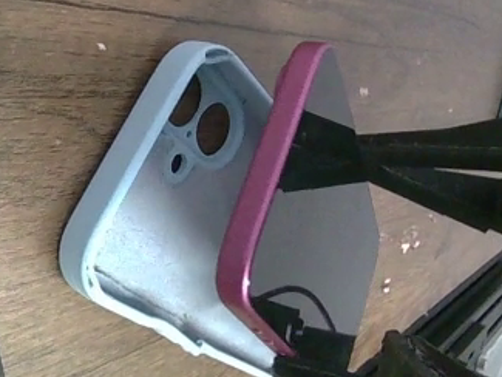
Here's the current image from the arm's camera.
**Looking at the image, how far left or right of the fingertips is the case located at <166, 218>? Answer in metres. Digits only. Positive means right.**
-0.007

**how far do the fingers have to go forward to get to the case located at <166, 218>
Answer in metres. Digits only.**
0.079

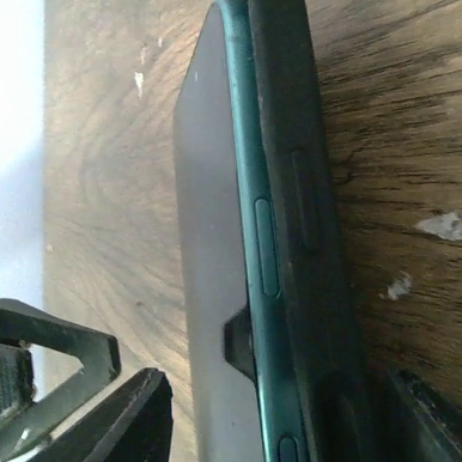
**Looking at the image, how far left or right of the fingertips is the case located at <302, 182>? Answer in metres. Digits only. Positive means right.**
+0.004

